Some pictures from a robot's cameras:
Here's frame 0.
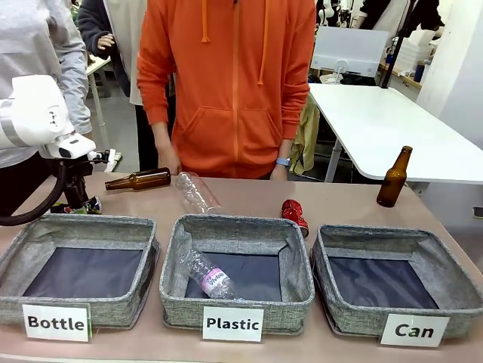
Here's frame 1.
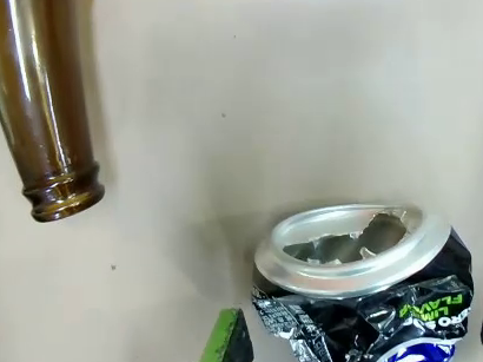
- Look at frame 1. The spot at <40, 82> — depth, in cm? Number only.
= 11.3
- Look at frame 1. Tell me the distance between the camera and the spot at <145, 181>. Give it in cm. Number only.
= 15.6
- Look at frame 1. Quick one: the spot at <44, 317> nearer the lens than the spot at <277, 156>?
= No
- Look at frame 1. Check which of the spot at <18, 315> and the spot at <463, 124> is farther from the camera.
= spot at <18, 315>
